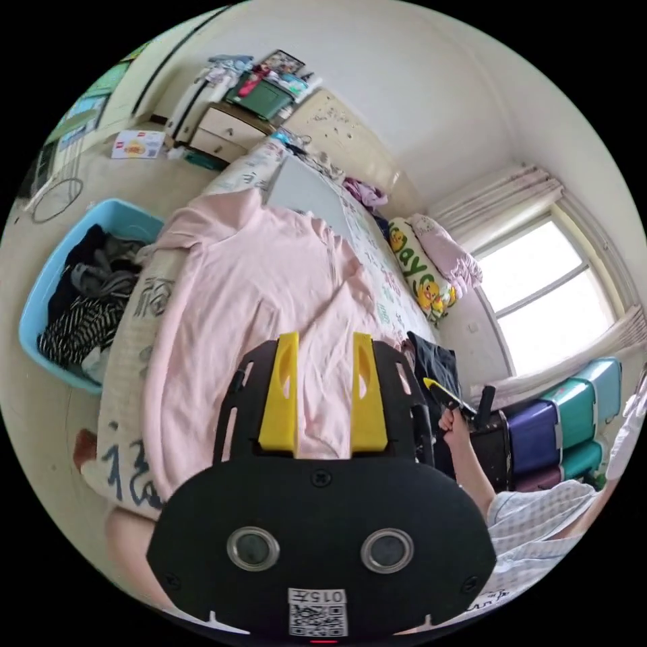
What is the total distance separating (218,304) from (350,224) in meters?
1.109

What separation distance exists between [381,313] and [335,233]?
1.369ft

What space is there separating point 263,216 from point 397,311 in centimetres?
79.6

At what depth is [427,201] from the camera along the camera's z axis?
2.010 meters

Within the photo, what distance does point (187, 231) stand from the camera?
300 mm

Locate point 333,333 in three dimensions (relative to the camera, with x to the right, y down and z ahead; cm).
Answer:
(2.0, 1.2, 46.4)

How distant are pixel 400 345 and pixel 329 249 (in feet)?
1.577

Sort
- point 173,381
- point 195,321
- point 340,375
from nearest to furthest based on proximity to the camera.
point 173,381, point 195,321, point 340,375

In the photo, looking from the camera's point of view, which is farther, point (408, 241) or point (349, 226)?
point (408, 241)

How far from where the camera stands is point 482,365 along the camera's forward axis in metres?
1.411

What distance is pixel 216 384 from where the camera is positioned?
0.750 ft

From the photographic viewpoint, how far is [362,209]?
160.8 centimetres

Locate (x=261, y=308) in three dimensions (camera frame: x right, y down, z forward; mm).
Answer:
(-117, -38, 332)

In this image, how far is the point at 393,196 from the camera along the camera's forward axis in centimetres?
195.1

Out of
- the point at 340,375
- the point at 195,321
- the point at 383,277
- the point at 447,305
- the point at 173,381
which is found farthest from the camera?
the point at 447,305

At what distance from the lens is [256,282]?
35.2 cm

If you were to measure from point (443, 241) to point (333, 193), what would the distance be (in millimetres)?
975

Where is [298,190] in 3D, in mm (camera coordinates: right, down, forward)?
(-126, -651, 743)

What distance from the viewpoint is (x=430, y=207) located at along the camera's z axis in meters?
2.049

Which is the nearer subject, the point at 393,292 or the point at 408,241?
the point at 393,292

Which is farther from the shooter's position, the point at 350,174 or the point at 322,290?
the point at 350,174

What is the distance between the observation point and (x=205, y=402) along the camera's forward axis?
0.678 ft

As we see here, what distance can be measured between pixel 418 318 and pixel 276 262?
121.4cm
